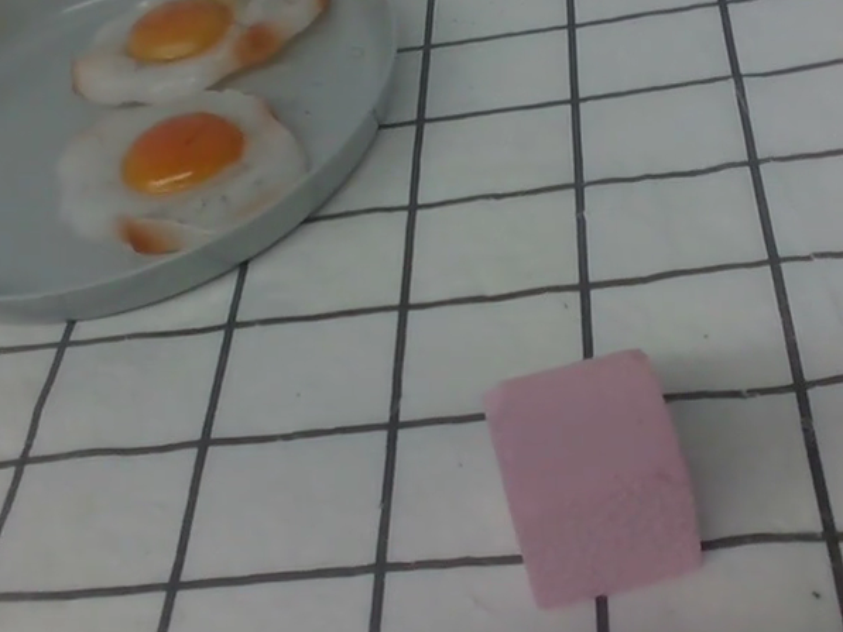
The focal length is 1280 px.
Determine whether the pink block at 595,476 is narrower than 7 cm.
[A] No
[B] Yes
B

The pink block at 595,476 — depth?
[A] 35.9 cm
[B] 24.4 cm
B

